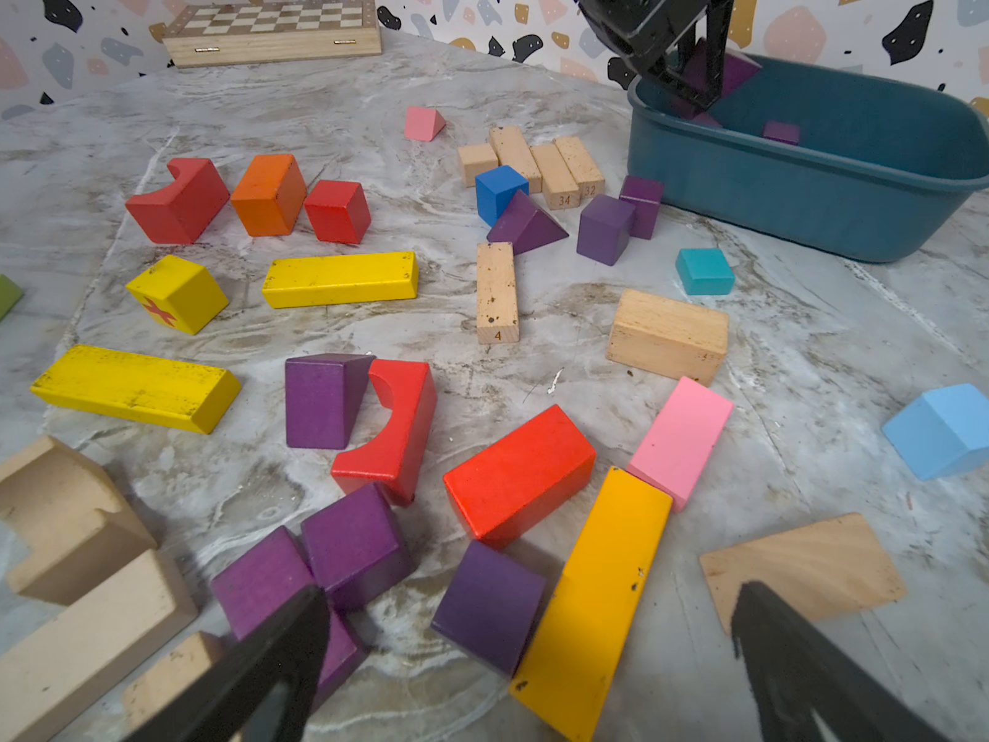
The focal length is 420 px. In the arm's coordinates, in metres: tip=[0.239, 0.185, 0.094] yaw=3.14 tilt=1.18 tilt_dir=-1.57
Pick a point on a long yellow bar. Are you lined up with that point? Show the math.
Long yellow bar: at (561, 684)
Going straight down, the gripper lands at: (535, 658)
Offset right in the picture ≈ 0.009 m
Offset up in the picture ≈ -0.007 m
Picture right, in the arm's axes = (cos(yaw), sin(yaw)) = (cos(3.14), sin(3.14)) = (-1.000, 0.002)
Picture up, in the arm's axes = (-sin(yaw), cos(yaw)) = (-0.002, -1.000)
Move = offset right × picture right + offset up × picture up = 0.009 × (-1.000, 0.002) + (-0.007) × (-0.002, -1.000) = (-0.009, 0.007) m
Target = tip + move = (0.239, 0.185) + (-0.009, 0.007) = (0.230, 0.192) m
Length of the move = √((-0.009)² + 0.007²) = 0.011 m
Lined up (within 0.02 m)? 0.011 < 0.02, so yes
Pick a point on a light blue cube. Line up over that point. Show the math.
Light blue cube: at (948, 434)
Going straight down, the gripper lands at: (535, 658)
Offset right in the picture ≈ 0.185 m
Offset up in the picture ≈ 0.079 m
Picture right, in the arm's axes = (cos(yaw), sin(yaw)) = (cos(3.14), sin(3.14)) = (-1.000, 0.002)
Picture up, in the arm's axes = (-sin(yaw), cos(yaw)) = (-0.002, -1.000)
Move = offset right × picture right + offset up × picture up = 0.185 × (-1.000, 0.002) + 0.079 × (-0.002, -1.000) = (-0.185, -0.079) m
Target = tip + move = (0.239, 0.185) + (-0.185, -0.079) = (0.054, 0.106) m
Length of the move = √((-0.185)² + (-0.079)²) = 0.201 m
Already lined up (within 0.02 m)? 0.201 ≥ 0.02, so no
